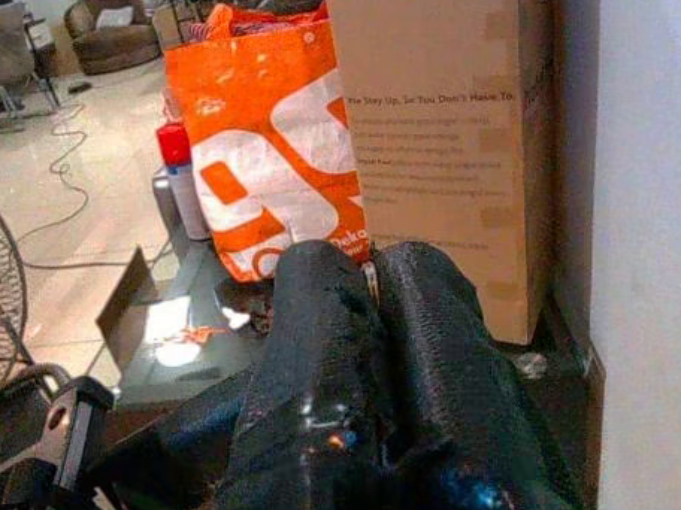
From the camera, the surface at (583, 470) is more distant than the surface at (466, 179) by 85mm.
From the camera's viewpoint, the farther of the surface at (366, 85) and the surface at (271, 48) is the surface at (271, 48).
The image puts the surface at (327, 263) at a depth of 80mm.
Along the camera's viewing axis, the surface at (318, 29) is 635mm out.
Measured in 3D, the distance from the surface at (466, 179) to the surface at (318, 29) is 246mm.
